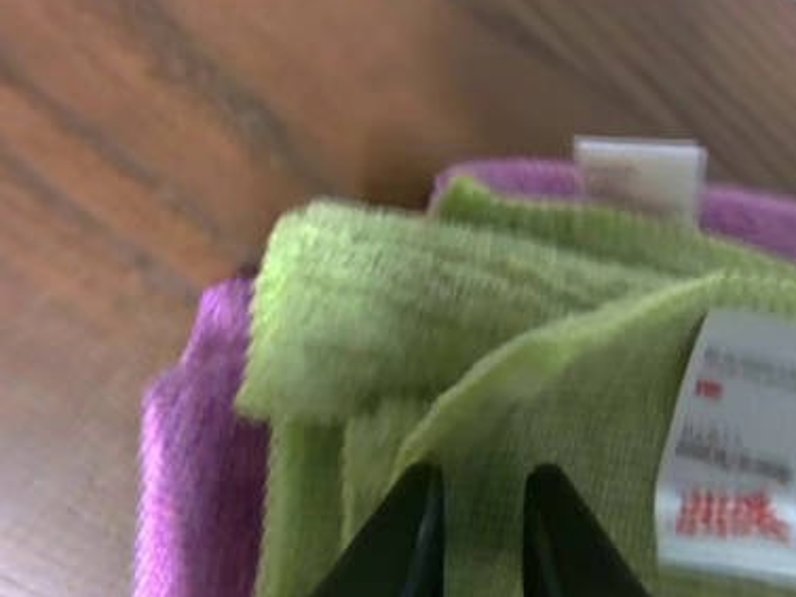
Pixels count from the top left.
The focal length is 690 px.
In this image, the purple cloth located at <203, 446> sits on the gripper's left.
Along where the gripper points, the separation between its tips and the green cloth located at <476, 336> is 3.2 centimetres.
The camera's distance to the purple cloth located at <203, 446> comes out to 11.9 centimetres.
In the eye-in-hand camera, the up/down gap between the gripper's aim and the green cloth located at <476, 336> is 0.6 centimetres up.
